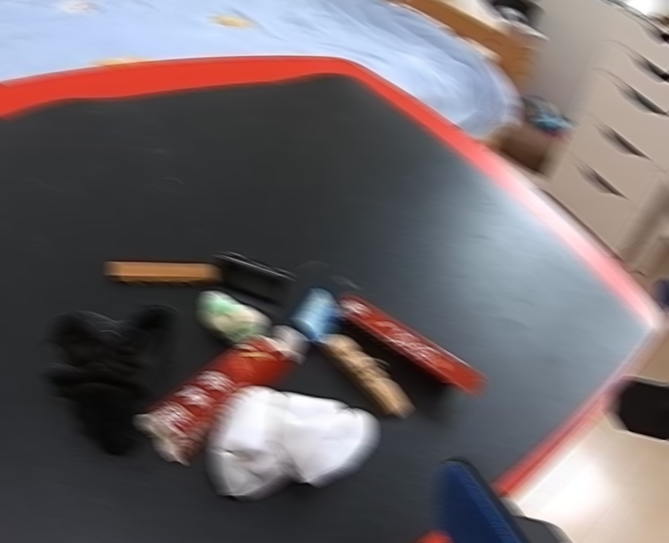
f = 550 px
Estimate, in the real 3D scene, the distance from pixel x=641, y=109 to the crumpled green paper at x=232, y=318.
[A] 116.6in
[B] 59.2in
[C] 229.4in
B
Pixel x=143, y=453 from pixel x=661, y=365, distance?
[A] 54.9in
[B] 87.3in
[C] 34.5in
A
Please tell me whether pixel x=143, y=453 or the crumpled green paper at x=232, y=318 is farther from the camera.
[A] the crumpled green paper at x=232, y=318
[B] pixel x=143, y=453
A
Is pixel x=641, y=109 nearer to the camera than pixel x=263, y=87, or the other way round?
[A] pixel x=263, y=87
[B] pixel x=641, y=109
A
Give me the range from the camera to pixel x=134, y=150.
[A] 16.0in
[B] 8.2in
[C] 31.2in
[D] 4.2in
A
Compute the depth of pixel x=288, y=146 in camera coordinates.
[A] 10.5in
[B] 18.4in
B
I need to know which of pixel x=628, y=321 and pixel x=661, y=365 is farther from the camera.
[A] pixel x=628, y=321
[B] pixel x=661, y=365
B
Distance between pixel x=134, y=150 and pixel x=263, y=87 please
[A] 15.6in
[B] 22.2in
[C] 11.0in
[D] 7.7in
D
